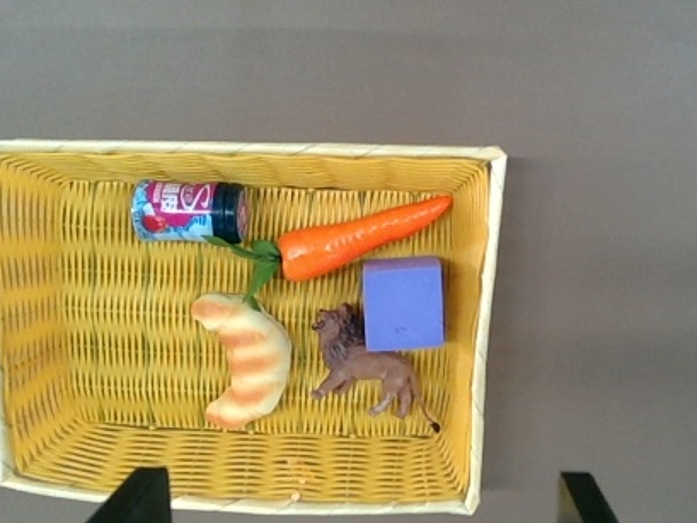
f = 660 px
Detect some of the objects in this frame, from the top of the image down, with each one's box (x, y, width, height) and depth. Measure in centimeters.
orange carrot: [278, 196, 174, 85]; 51.6 cm
blue block: [363, 257, 82, 94]; 49.8 cm
croissant: [191, 293, 100, 136]; 53.0 cm
brown lion figurine: [312, 303, 128, 130]; 53.5 cm

